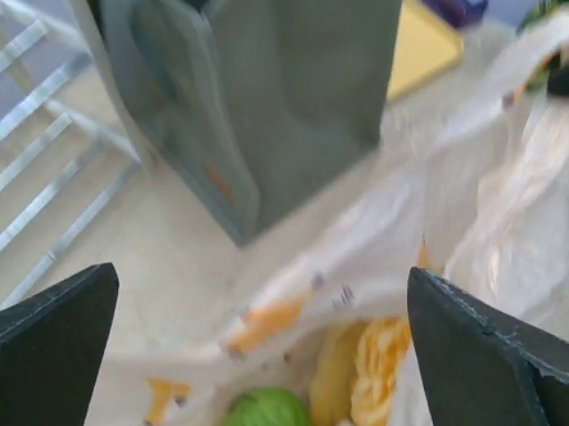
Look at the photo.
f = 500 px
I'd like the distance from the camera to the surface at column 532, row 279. approx. 28.0 cm
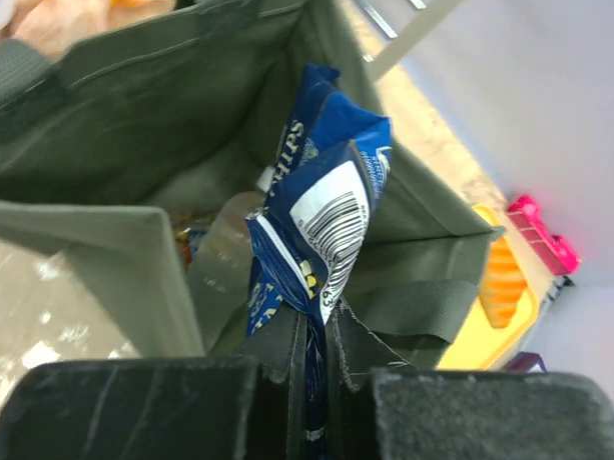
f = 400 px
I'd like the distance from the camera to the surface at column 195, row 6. approx. 19.0 cm
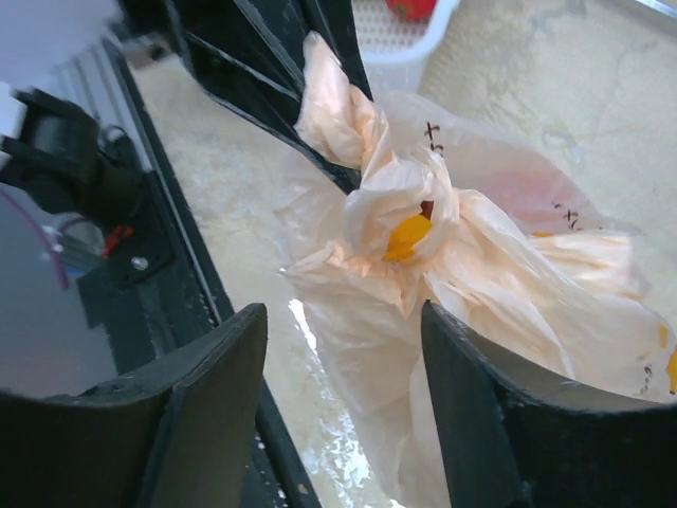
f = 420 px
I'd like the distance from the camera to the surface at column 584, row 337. approx. 12.9 cm
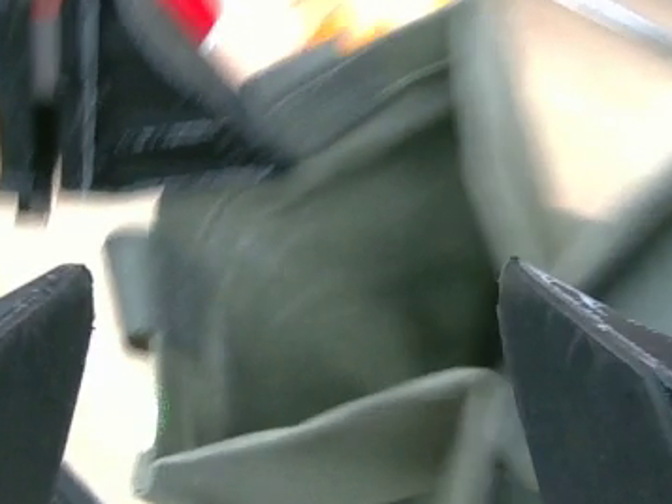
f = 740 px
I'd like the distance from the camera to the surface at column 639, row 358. approx. 9.7 cm
